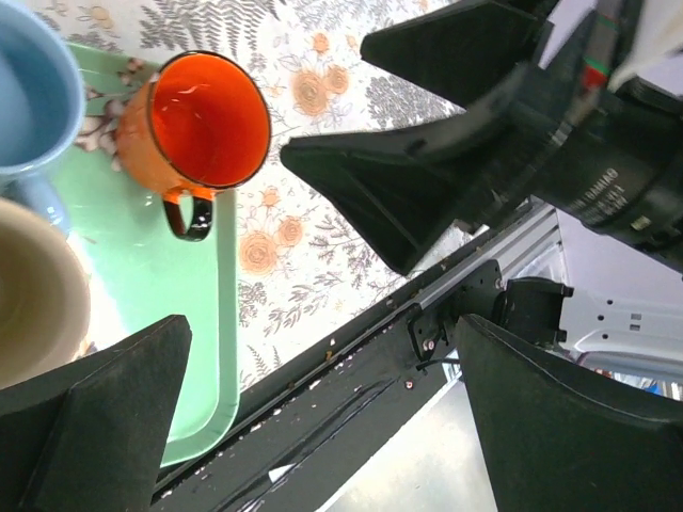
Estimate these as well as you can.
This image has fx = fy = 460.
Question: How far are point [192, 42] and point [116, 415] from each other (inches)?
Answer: That's roughly 14.3 inches.

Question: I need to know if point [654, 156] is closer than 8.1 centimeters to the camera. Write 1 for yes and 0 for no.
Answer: 0

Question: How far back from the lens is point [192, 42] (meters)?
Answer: Its depth is about 0.381 meters.

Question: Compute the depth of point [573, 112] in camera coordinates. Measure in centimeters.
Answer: About 12.0 centimeters.

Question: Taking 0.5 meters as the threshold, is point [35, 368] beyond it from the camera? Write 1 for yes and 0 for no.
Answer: 0

